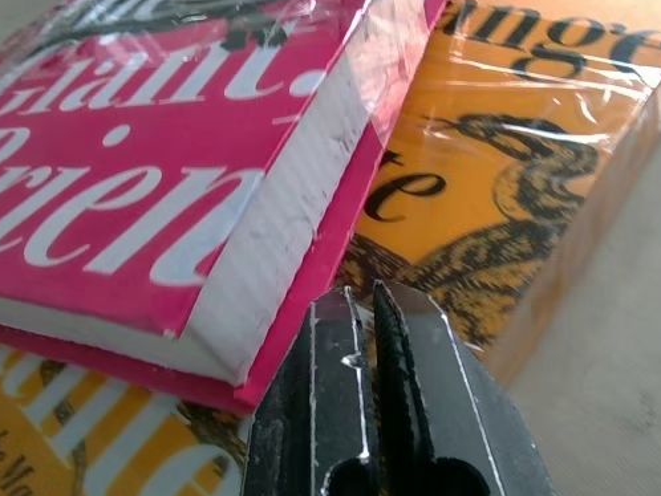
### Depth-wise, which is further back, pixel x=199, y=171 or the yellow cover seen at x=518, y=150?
Looks like the yellow cover seen at x=518, y=150.

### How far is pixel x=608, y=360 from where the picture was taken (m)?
Pixel x=608, y=360 sits about 0.128 metres away.

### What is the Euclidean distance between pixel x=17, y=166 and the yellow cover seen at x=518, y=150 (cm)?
My estimate is 12.8 centimetres.

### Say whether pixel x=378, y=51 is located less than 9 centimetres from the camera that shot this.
no

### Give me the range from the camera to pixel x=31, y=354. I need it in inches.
Somewhere near 5.1 inches.

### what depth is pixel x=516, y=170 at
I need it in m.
The camera is 0.126 metres from pixel x=516, y=170.

